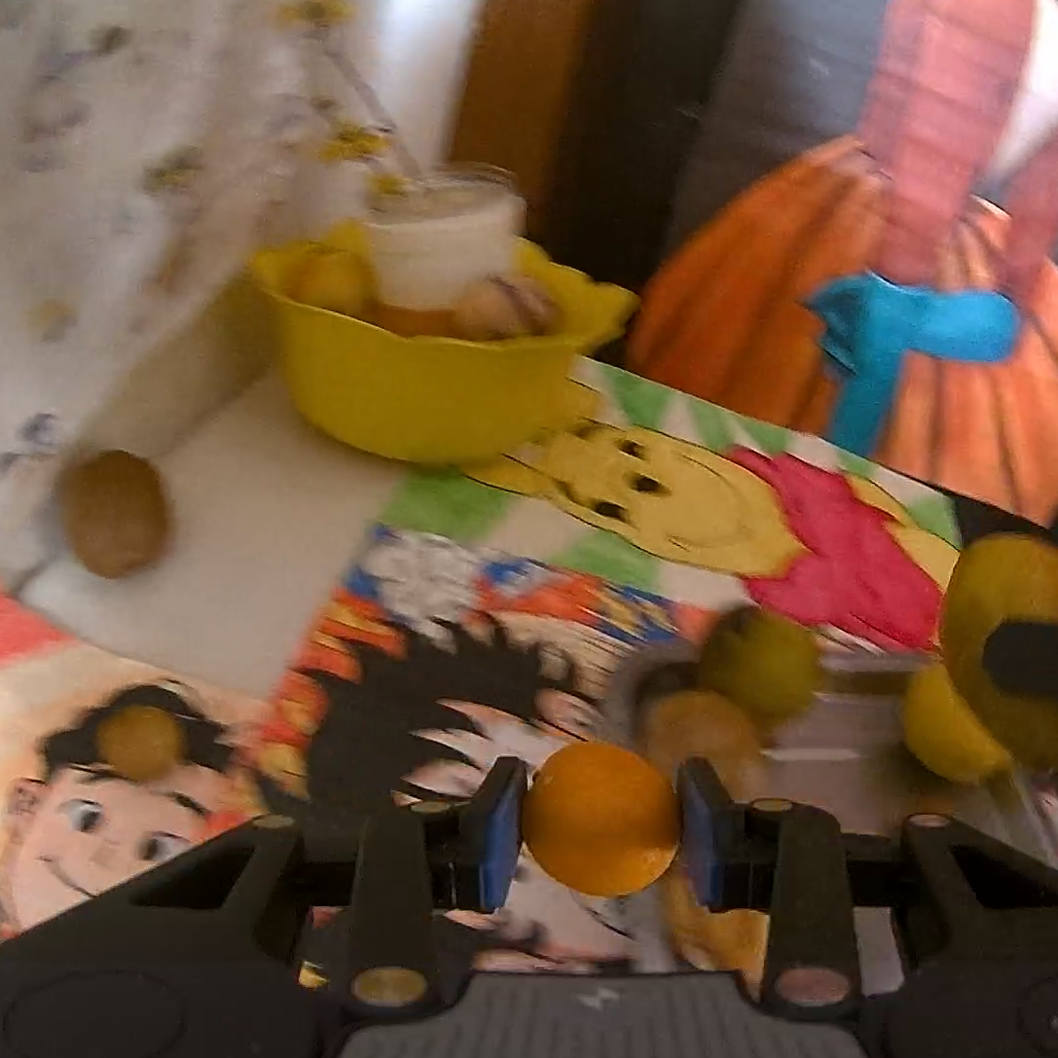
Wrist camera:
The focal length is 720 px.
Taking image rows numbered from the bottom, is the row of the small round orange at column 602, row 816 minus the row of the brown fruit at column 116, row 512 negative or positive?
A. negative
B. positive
A. negative
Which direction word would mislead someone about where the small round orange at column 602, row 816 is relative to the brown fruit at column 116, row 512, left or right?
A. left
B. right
A. left
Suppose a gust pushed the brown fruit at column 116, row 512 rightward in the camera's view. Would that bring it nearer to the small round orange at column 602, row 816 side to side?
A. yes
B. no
A. yes
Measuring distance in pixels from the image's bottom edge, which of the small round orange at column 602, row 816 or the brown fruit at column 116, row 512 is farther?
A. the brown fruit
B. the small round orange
A. the brown fruit
